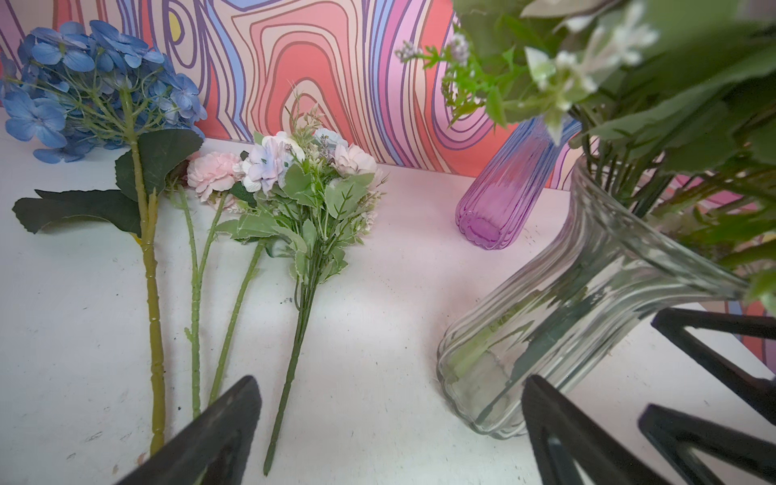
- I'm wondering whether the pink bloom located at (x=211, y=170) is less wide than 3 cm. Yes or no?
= No
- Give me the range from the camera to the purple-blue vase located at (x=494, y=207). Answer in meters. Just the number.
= 0.404
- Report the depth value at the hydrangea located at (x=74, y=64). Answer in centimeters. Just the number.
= 28.0
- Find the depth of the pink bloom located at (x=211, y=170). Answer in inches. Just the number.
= 12.8
